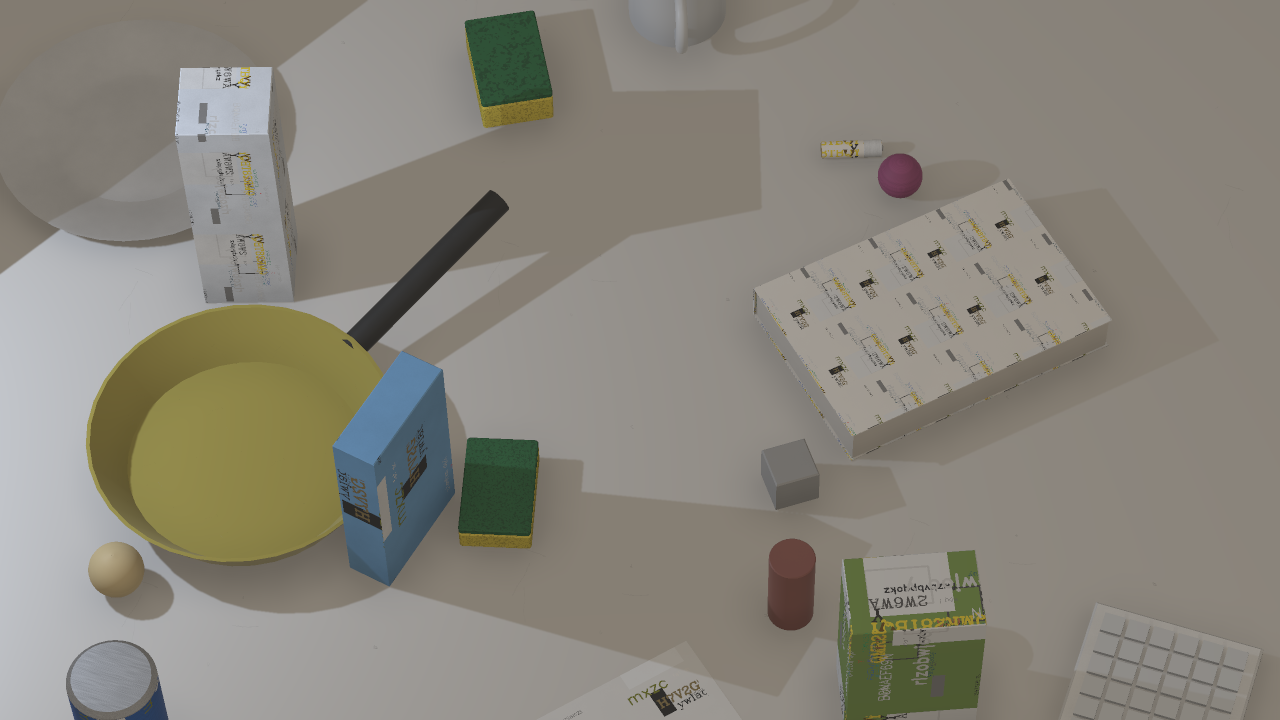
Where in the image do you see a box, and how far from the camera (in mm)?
(237, 183), 2946 mm

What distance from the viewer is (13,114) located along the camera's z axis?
10.407 ft

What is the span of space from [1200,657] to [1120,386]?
0.859 ft

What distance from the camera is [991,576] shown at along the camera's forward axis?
2.918 m

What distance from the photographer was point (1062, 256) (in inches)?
119.98

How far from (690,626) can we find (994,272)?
0.393 m

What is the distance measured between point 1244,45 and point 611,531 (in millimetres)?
716

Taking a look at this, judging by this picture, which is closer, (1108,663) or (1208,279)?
(1108,663)

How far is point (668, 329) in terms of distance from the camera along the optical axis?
3.055m

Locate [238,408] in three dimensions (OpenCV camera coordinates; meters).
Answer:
(-0.317, 0.038, 3.012)

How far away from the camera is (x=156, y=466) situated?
9.783ft

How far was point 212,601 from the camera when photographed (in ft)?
9.565

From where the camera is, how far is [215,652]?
2889mm

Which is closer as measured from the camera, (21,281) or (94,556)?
(94,556)

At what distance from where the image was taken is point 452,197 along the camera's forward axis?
3134 millimetres

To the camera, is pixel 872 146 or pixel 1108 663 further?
pixel 872 146

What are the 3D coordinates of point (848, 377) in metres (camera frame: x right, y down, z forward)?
(0.163, 0.014, 2.983)

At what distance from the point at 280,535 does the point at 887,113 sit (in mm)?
637
